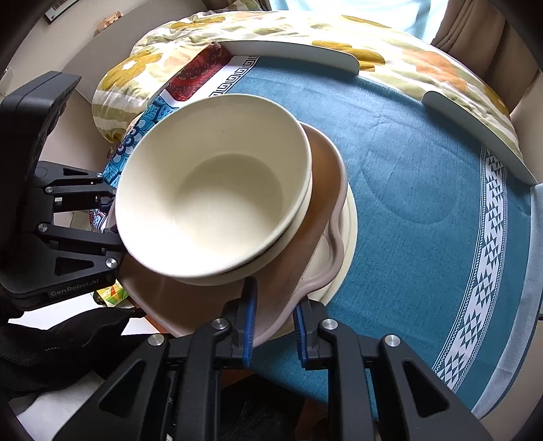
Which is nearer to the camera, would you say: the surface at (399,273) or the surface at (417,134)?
surface at (399,273)
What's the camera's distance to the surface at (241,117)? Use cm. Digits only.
13
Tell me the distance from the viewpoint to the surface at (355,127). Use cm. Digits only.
19
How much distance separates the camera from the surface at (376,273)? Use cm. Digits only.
16
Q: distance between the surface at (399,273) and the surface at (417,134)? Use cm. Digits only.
16
